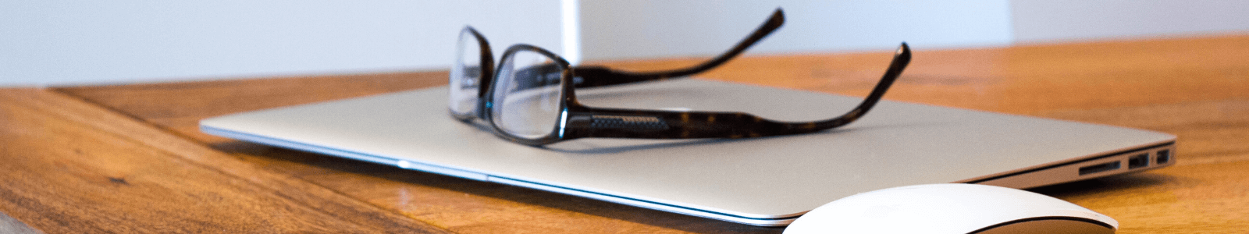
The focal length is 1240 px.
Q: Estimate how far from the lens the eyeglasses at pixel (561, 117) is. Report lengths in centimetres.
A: 47.1
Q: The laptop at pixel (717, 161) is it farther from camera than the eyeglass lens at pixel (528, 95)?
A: no
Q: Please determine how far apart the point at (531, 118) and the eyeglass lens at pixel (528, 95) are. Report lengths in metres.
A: 0.012
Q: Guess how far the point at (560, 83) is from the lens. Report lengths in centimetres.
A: 48.0
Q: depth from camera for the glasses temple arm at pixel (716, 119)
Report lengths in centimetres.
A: 47.6
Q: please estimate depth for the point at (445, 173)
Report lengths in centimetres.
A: 46.3
